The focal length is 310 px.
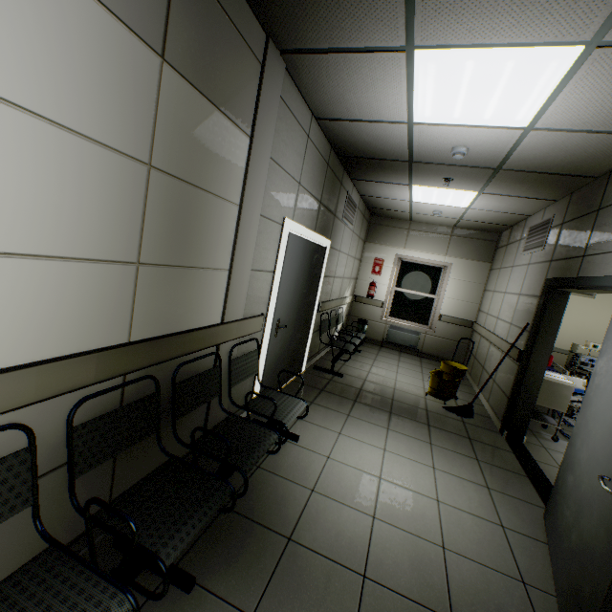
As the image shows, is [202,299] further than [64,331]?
Yes

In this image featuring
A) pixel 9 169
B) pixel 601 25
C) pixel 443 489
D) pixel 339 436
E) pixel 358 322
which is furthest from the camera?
pixel 358 322

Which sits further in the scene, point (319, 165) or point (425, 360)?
point (425, 360)

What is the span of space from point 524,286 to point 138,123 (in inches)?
211

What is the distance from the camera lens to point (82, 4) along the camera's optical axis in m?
1.13

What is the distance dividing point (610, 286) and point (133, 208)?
3.71 meters

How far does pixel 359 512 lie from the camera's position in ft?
7.72

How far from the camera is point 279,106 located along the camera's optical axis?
2.57 metres

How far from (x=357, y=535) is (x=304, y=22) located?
346cm

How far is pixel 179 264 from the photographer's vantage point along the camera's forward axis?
1.90 metres

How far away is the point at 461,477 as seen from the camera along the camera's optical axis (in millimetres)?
3053

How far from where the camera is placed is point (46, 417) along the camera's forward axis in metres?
1.35

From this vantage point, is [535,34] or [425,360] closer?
[535,34]

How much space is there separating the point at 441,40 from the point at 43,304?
2.61m

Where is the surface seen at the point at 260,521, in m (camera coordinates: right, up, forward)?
(-0.31, -1.48, 2.10)

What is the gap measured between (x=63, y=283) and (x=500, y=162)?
13.6 feet

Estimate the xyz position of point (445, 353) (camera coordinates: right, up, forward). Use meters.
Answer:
(3.48, -1.18, 7.64)

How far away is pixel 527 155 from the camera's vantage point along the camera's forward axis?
10.3 ft

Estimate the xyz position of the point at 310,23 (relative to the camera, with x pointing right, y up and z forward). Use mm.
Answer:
(28, 1825, 1977)

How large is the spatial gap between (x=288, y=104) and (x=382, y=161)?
1.82 m

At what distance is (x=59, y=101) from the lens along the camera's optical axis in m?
1.14

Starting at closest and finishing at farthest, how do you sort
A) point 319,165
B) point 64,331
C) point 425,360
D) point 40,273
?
point 40,273
point 64,331
point 319,165
point 425,360

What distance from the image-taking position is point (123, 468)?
1.86 metres
